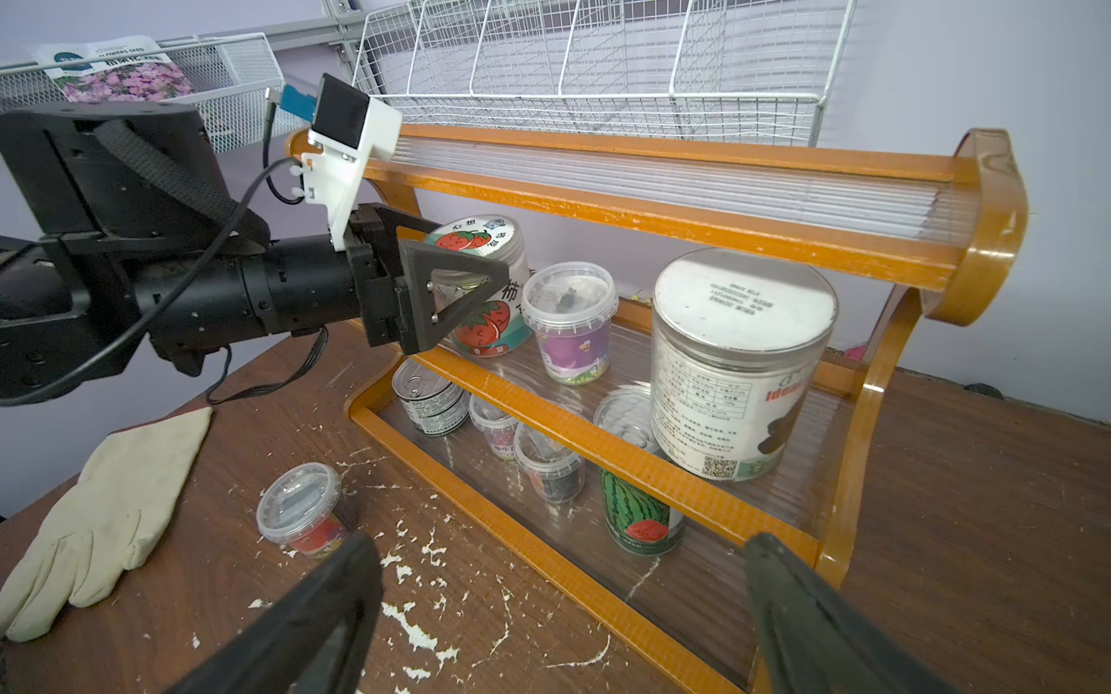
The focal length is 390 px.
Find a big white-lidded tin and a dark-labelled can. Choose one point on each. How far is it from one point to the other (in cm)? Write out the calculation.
Big white-lidded tin: pixel (742, 312), depth ≈ 18.5 cm
Dark-labelled can: pixel (434, 398), depth ≈ 42.0 cm
Difference in the image plane ≈ 23.3 cm
Depth difference = 42.0 - 18.5 = 23.5 cm
Total distance = sqrt(difference in the image plane^2 + depth difference^2) = sqrt(23.3^2 + 23.5^2) = 33.1 cm
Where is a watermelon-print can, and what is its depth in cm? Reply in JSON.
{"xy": [646, 524], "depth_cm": 29.9}
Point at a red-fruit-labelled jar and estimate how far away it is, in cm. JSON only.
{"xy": [298, 516], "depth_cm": 35.3}
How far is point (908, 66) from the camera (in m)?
0.342
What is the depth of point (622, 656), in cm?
29.9
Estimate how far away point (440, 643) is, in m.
0.320
